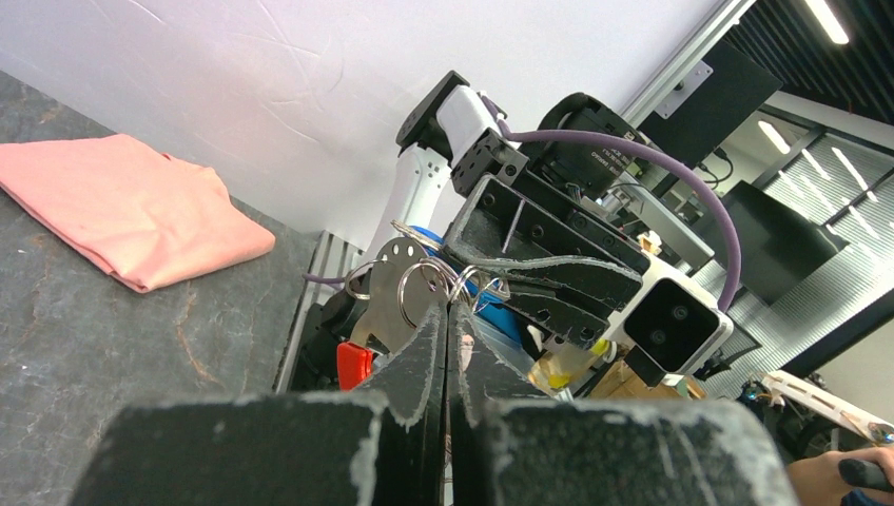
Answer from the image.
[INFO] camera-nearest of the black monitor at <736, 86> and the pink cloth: The pink cloth.
